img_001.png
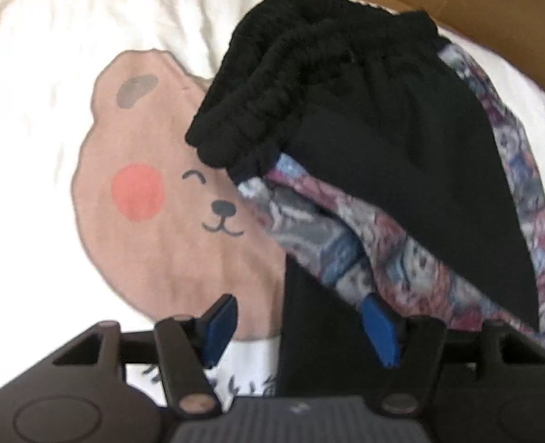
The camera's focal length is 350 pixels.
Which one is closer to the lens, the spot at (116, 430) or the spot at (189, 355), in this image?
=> spot at (116, 430)
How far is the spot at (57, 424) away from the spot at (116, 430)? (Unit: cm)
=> 1.3
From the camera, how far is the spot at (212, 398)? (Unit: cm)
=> 6.1
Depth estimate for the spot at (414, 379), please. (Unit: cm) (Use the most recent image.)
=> 6.3
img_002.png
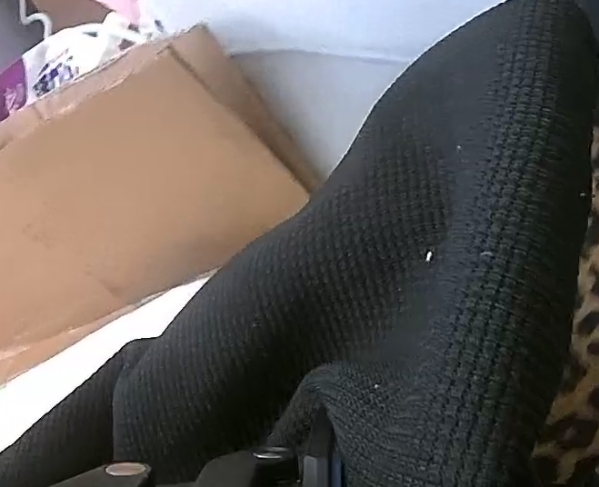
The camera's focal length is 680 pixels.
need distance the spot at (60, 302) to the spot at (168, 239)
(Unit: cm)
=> 16.0
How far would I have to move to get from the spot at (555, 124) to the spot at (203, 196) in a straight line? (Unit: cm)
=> 42.5
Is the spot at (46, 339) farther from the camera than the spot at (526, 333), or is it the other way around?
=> spot at (46, 339)
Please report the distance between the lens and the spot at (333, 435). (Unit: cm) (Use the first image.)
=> 5.0
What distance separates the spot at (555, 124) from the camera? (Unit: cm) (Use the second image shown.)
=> 9.3
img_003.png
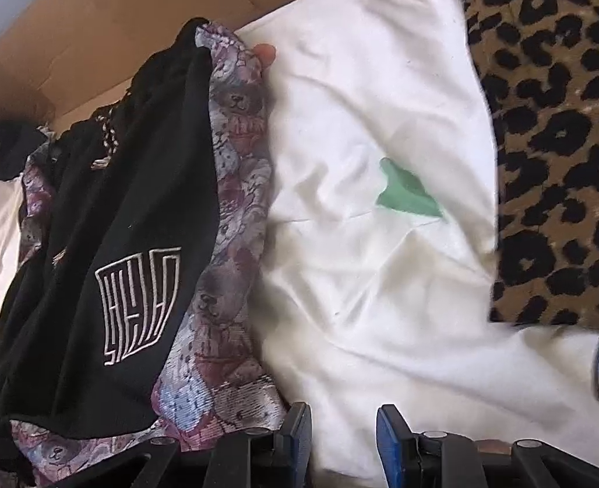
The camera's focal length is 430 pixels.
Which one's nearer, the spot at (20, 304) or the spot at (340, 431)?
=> spot at (340, 431)
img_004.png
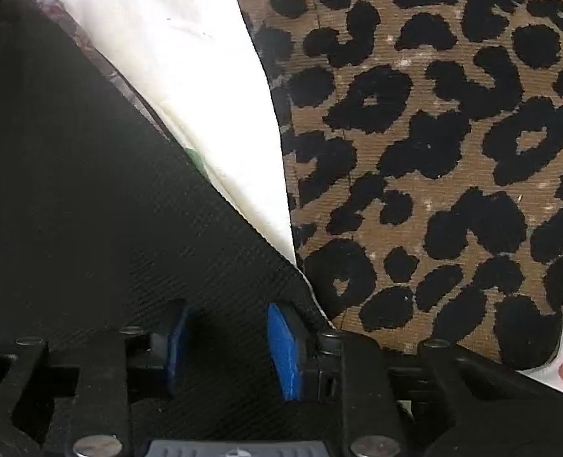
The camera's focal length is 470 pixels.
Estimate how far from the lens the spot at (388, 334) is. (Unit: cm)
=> 14.0
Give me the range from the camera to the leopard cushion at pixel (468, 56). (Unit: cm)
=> 14.0
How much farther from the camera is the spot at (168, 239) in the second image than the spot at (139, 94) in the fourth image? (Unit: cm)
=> 32.4
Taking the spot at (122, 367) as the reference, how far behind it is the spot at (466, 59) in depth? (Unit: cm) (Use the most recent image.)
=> 6.3
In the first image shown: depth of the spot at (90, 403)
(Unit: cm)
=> 5.5
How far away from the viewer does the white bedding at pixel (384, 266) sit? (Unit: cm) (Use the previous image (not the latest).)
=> 22.3
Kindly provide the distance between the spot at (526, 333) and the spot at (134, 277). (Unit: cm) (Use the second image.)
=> 53.3
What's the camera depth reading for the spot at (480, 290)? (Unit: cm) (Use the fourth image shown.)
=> 13.5
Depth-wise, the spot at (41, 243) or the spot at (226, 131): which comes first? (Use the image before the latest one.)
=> spot at (226, 131)
